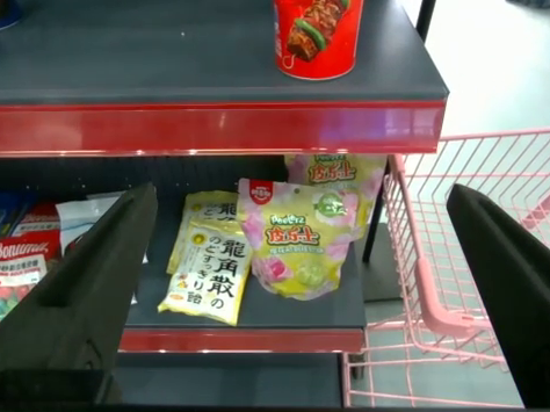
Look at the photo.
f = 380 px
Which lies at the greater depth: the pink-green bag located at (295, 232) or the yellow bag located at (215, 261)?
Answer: the yellow bag
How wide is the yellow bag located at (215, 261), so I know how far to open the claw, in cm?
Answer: 11.8cm
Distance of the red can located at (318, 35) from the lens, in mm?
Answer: 270mm
